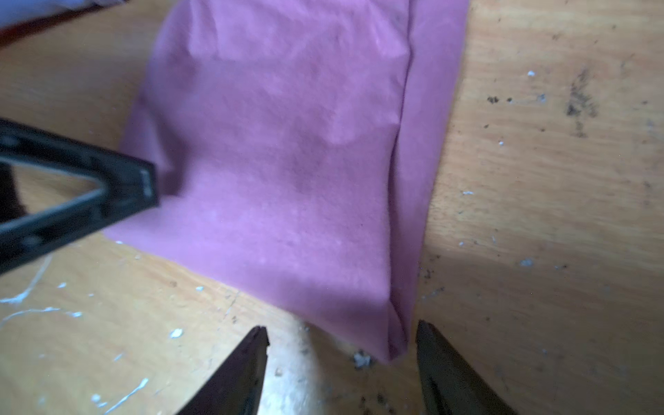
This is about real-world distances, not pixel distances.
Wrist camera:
Euclidean distance the point at (439, 261) to the point at (568, 21): 13.7 centimeters
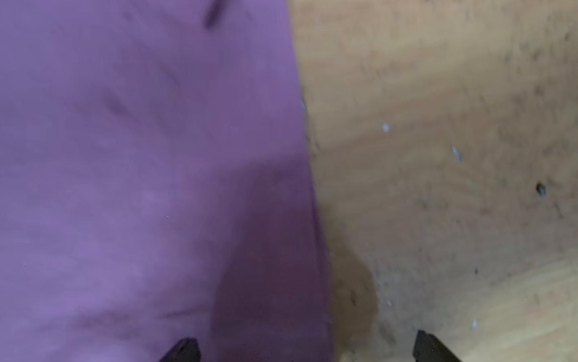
Euclidean distance the point at (199, 249) to the point at (73, 32): 9.4 centimeters
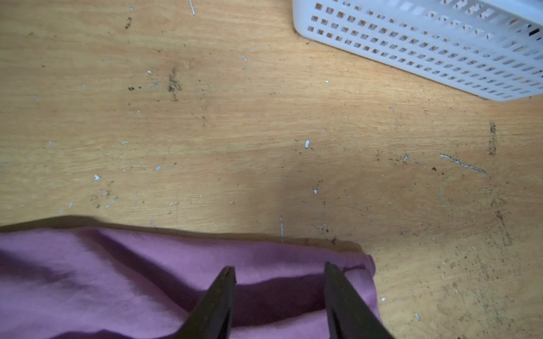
Euclidean distance the point at (321, 209) to the point at (345, 225): 2.7 centimeters
